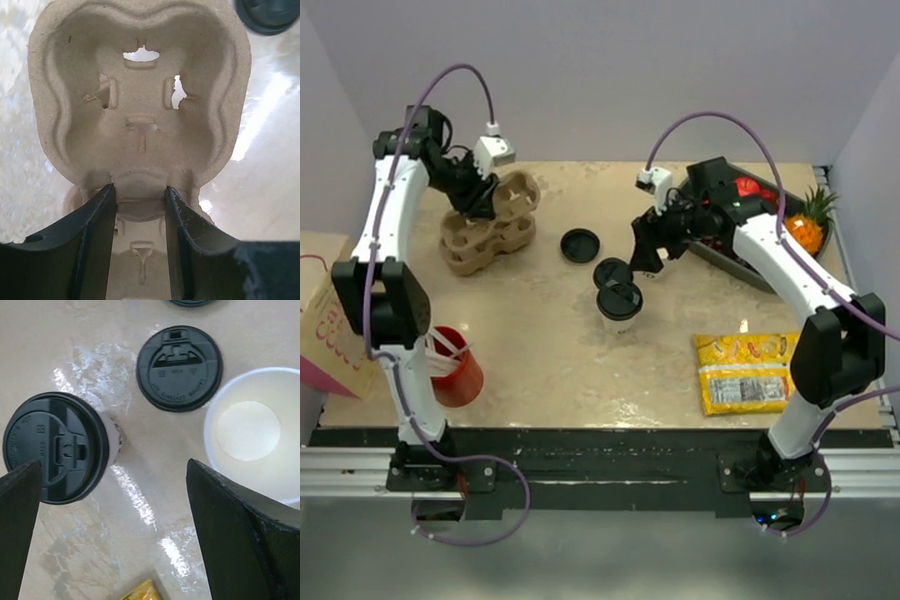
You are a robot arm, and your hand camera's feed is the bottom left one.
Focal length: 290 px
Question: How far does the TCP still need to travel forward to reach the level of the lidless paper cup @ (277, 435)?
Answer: 9 centimeters

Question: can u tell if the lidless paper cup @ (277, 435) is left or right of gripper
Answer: right

